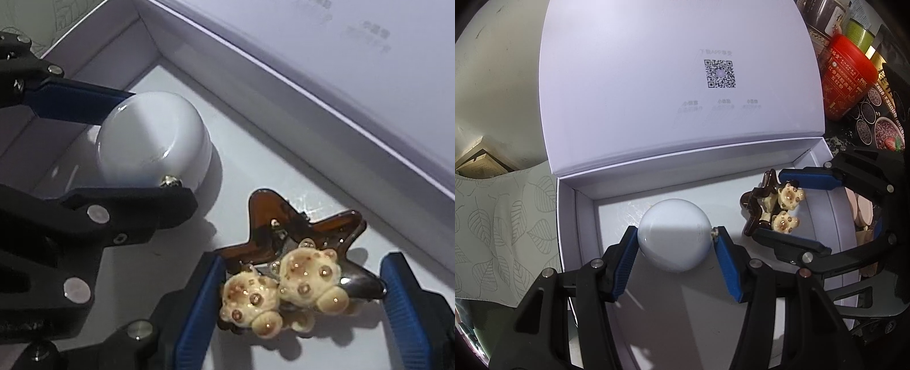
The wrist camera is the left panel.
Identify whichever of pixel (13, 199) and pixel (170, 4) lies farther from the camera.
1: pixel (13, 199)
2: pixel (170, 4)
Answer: 2
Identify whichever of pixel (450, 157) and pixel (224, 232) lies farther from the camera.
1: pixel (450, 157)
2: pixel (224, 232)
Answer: 2
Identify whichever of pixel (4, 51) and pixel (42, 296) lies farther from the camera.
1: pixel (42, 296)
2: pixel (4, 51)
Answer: 2
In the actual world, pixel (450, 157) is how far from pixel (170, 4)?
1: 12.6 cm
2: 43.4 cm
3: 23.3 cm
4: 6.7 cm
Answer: 1
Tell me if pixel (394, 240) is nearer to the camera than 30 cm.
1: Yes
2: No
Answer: 1
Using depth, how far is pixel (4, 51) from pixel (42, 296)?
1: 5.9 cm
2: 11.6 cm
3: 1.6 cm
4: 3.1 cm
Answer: 2
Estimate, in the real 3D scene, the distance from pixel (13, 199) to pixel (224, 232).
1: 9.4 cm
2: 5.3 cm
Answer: 1
